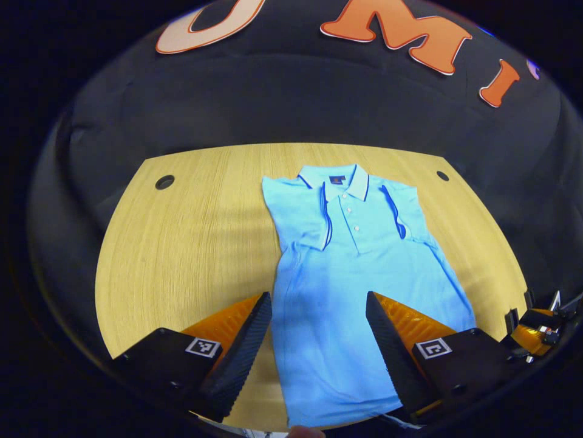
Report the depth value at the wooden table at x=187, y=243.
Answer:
roughly 31.9 centimeters
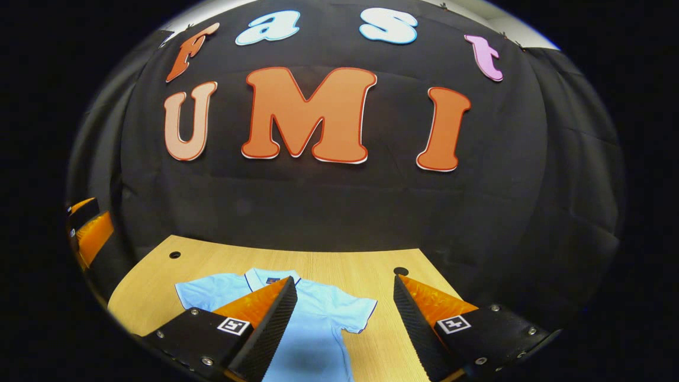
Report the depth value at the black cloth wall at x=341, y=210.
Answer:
roughly 57.7 centimeters
